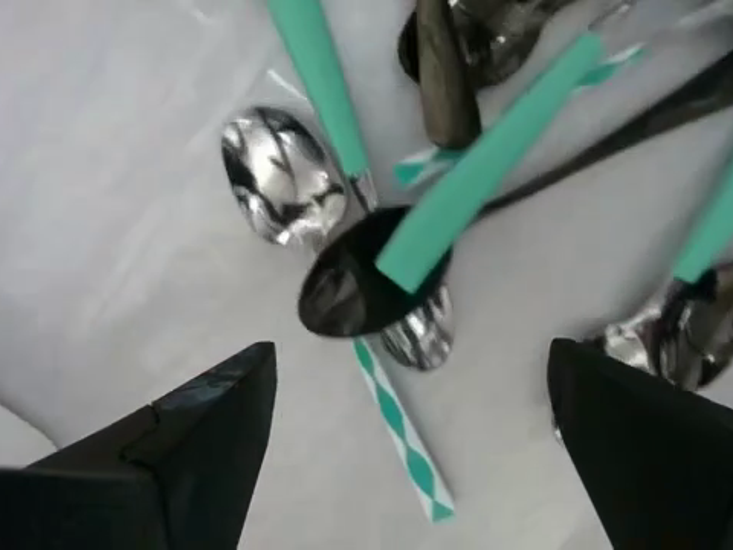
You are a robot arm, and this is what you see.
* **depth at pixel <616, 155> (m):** 0.194
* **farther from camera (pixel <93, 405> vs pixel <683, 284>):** pixel <93, 405>
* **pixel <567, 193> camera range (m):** 0.199
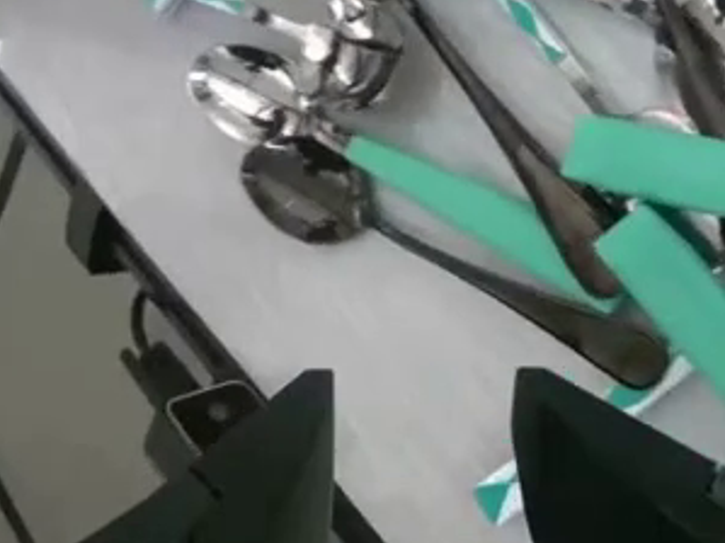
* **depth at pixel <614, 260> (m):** 0.213
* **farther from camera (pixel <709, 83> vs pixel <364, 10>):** pixel <364, 10>
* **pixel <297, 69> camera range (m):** 0.302
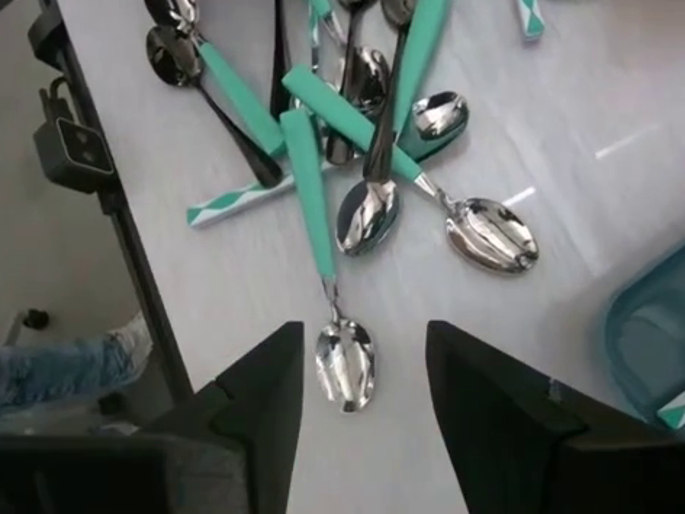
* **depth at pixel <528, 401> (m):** 0.068
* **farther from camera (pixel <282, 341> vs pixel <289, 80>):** pixel <289, 80>
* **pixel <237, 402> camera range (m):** 0.065
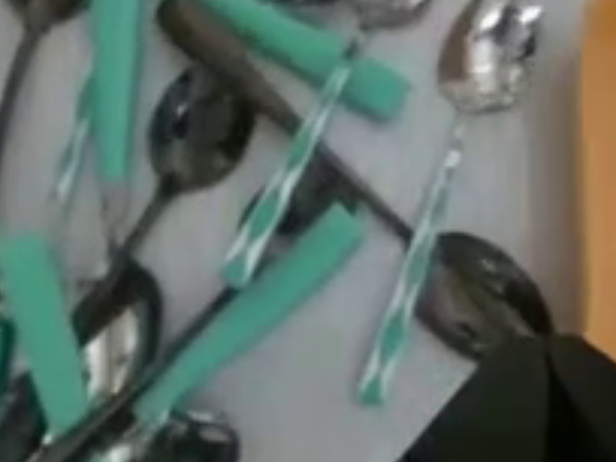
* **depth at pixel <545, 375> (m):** 0.091
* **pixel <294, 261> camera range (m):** 0.382
